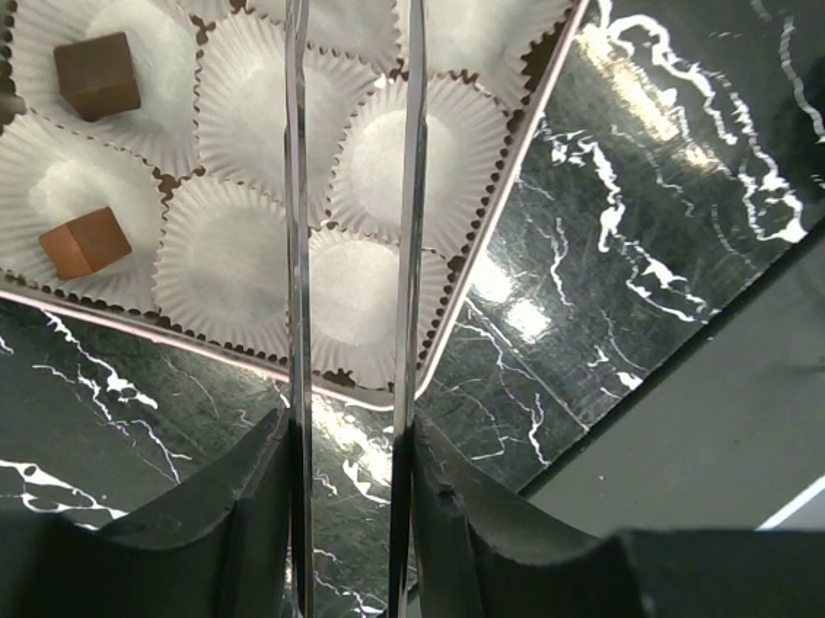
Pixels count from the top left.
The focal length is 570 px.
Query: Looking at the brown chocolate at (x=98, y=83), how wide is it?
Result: 0.027 meters.
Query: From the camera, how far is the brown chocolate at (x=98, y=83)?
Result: 0.209 meters.
